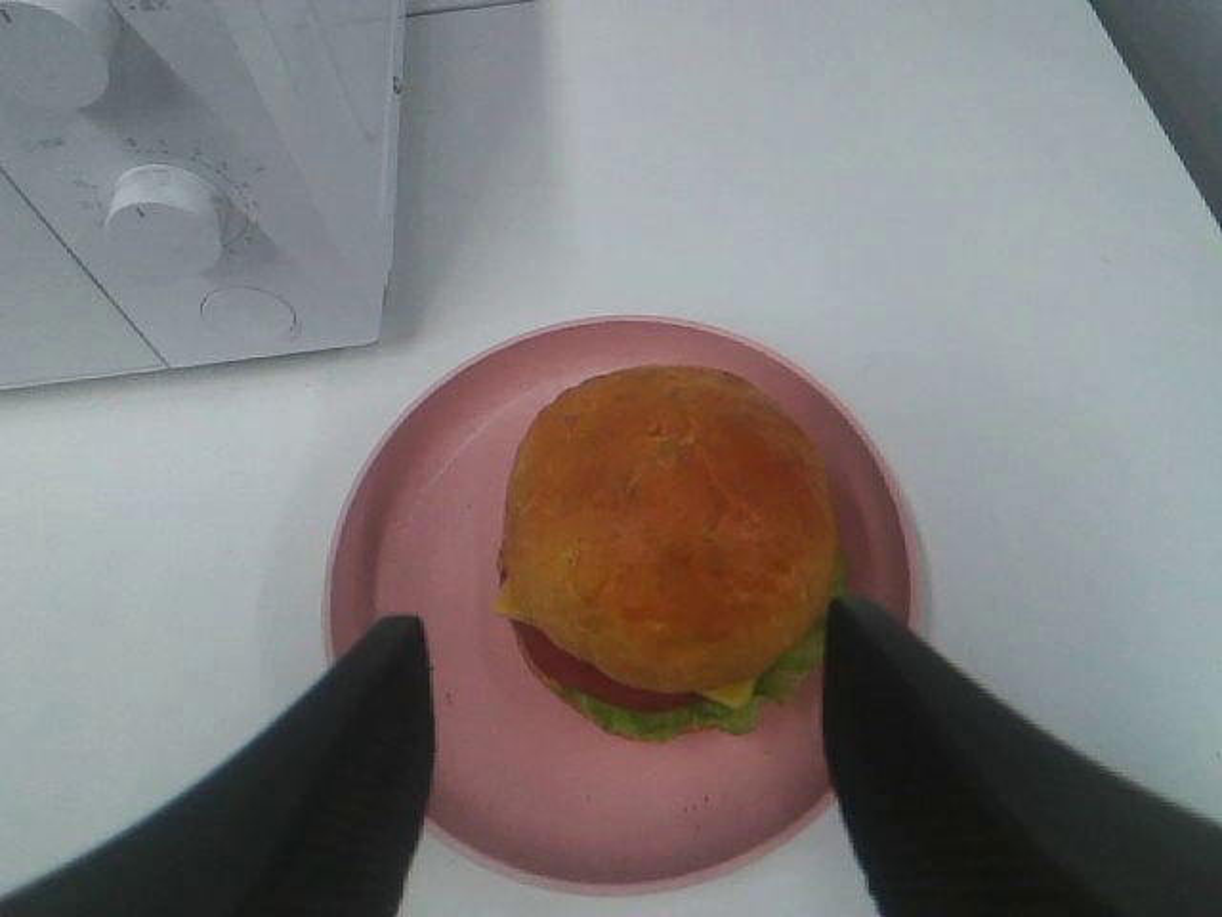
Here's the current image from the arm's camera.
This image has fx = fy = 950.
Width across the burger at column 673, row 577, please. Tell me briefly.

About 10.0 cm.

